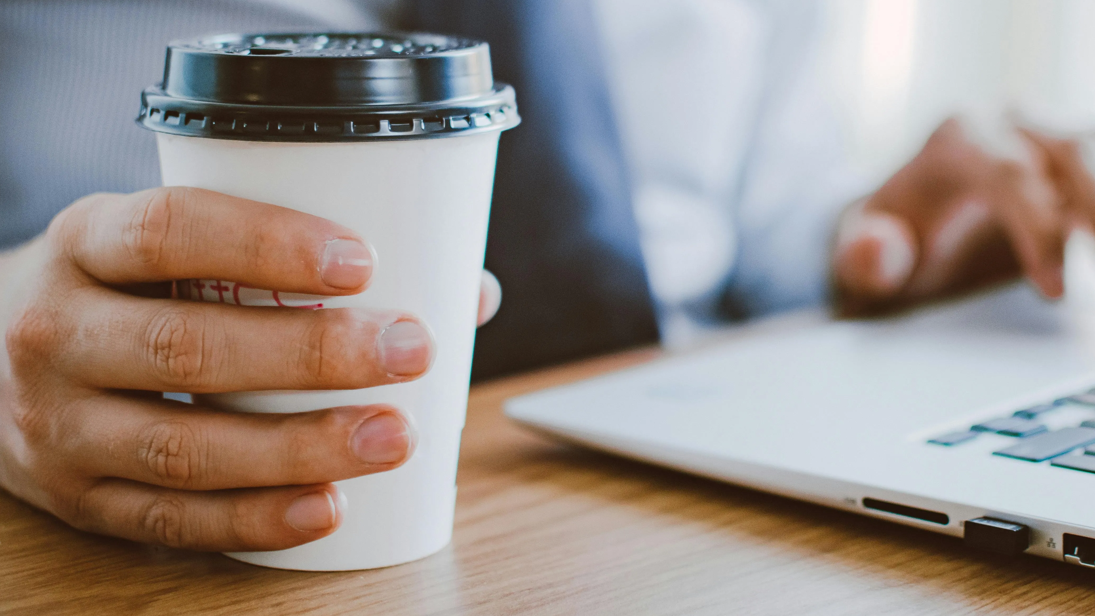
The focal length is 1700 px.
* **est. distance the white paper coffee cup located at (373, 191) to the black plastic cup lid located at (327, 89) (m):** 0.029
* **viewer distance to the white paper coffee cup (m):** 0.416
* **the spot at pixel (355, 200) distance from the spot at pixel (324, 300) (m):** 0.027
* **lens-to-black plastic cup lid distance (m):** 0.405
* **dist the spot at pixel (171, 328) to the spot at pixel (140, 342) (m):** 0.011
* **the spot at pixel (324, 300) z distance from camera (m):** 0.420
